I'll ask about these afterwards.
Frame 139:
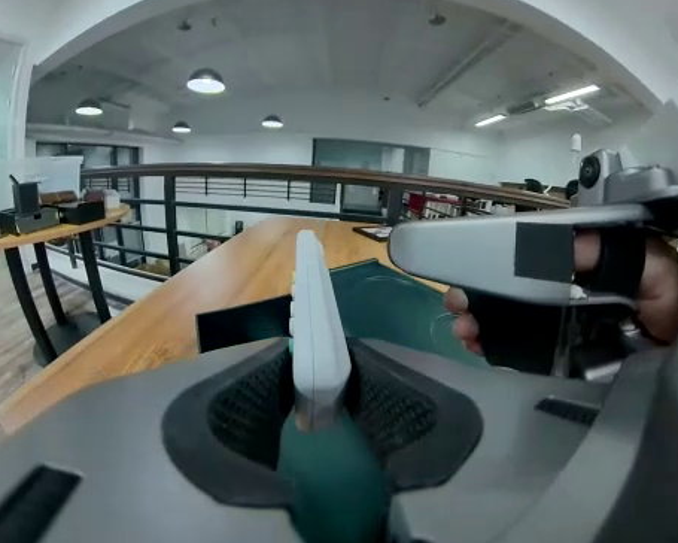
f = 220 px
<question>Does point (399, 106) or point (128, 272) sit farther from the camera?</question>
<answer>point (399, 106)</answer>
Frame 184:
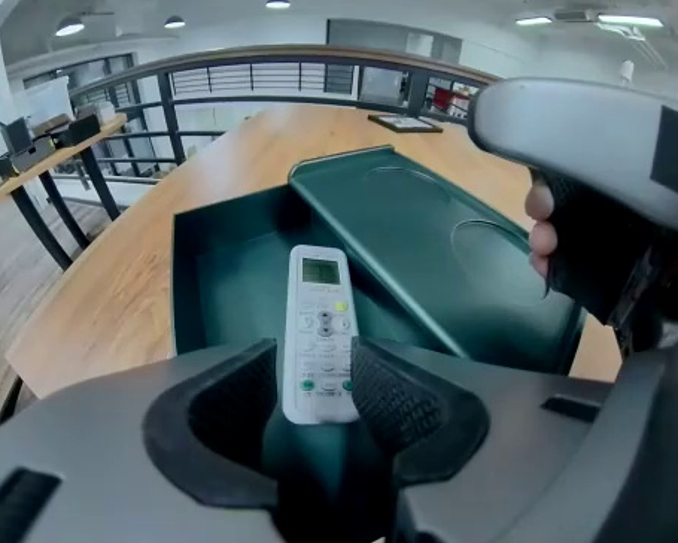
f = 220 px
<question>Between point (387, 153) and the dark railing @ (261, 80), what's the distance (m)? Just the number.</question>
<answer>7.61</answer>
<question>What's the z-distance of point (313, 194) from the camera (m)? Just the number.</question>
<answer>0.20</answer>
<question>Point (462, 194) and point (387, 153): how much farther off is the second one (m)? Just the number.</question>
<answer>0.04</answer>
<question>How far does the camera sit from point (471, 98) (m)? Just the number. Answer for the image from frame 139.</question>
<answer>4.45</answer>
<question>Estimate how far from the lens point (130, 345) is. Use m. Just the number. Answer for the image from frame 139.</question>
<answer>0.22</answer>
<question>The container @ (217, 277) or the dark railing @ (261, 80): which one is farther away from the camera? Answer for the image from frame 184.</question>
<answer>dark railing</answer>
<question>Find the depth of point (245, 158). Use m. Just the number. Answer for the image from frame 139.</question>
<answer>6.14</answer>
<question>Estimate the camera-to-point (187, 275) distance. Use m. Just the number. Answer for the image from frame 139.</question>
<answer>0.40</answer>
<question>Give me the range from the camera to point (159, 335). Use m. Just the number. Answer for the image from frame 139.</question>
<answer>0.25</answer>
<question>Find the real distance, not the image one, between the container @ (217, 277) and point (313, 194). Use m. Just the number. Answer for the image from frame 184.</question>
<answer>0.13</answer>
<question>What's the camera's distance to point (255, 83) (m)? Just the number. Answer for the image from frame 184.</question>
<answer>5.11</answer>
